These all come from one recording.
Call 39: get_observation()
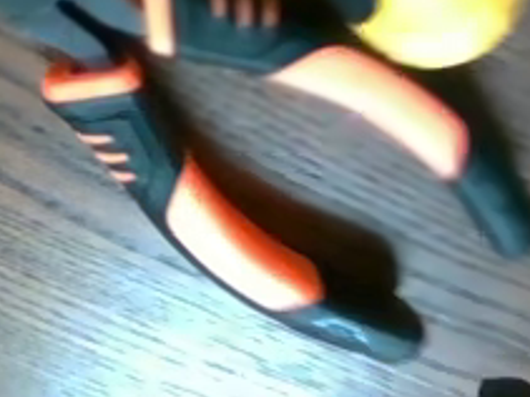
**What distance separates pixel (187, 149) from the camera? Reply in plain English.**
The camera is separated from pixel (187, 149) by 15.3cm.

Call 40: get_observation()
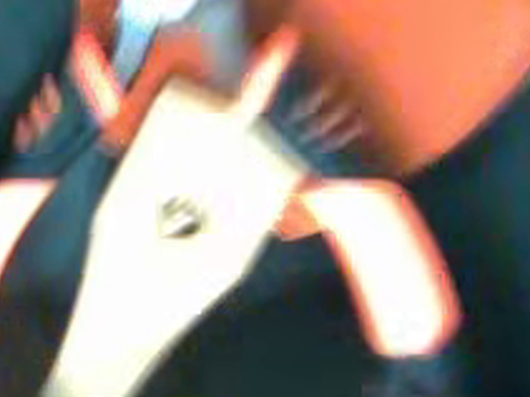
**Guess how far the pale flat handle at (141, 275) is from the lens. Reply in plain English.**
The depth of the pale flat handle at (141, 275) is 17.5cm.

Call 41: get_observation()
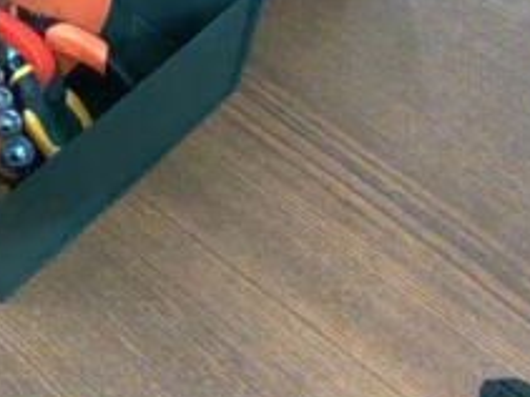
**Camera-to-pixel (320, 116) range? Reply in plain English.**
The range from the camera to pixel (320, 116) is 46.8cm.

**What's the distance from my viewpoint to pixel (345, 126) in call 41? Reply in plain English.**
Looking through the camera, pixel (345, 126) in call 41 is about 46.8cm away.

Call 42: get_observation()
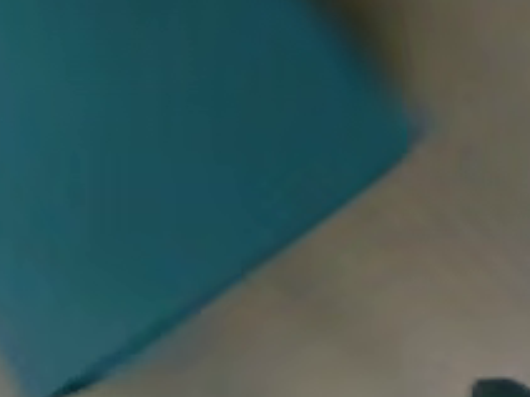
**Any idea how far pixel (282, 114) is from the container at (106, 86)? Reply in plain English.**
Taking depth into account, pixel (282, 114) and the container at (106, 86) are 7.1cm apart.

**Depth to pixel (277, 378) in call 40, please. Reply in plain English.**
Relative to the camera, pixel (277, 378) in call 40 sits at a depth of 20.7cm.

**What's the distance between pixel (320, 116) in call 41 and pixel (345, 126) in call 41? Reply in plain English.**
Pixel (320, 116) in call 41 and pixel (345, 126) in call 41 are 1.4cm apart.

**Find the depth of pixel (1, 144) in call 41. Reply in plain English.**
The camera is separated from pixel (1, 144) in call 41 by 37.8cm.

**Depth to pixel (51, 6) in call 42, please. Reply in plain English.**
The range from the camera to pixel (51, 6) in call 42 is 33.0cm.

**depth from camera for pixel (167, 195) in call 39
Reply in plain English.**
Pixel (167, 195) in call 39 sits 15.0cm from the camera.

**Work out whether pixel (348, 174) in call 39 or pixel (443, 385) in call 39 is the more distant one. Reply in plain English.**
Out of pixel (348, 174) in call 39 and pixel (443, 385) in call 39, the one further from the camera is pixel (443, 385) in call 39.

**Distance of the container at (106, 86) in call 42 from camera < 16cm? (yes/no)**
no

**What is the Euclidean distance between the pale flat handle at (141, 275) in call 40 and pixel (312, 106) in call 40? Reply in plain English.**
Pixel (312, 106) in call 40 lies at a distance from the pale flat handle at (141, 275) in call 40 of about 5.1cm.

